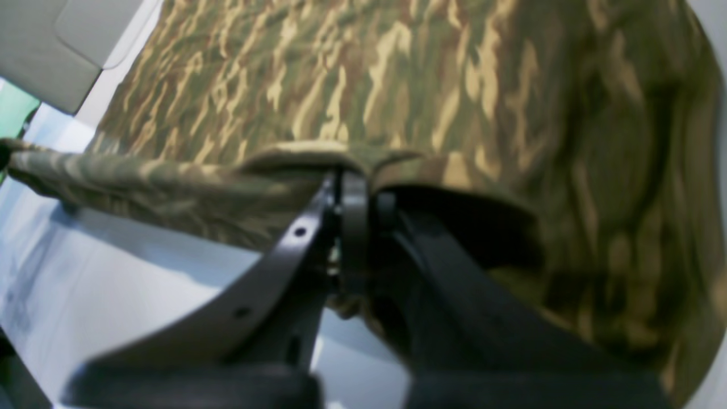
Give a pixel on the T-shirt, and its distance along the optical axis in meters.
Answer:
(397, 86), 0.279 meters

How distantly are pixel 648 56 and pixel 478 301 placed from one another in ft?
0.793

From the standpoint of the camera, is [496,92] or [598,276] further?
[496,92]

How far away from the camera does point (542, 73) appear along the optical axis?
8.97 inches

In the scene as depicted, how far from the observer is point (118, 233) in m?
0.365

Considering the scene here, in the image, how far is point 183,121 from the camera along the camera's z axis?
391 mm

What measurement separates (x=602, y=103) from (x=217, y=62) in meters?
0.423

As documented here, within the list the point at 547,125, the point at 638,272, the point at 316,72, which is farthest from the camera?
the point at 316,72

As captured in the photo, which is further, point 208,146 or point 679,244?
point 208,146

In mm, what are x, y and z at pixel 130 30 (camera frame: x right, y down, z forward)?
(-429, -321, 567)

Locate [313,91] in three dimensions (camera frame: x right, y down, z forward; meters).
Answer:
(-0.051, -0.116, 0.318)

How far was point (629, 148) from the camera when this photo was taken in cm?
18.6

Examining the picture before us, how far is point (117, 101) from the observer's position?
1.621 feet

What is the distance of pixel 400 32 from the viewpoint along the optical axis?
0.987 ft

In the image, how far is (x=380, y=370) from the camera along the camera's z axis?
0.202m

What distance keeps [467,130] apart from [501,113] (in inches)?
1.05

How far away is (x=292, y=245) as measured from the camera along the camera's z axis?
7.8 centimetres

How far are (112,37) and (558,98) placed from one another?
0.730 metres
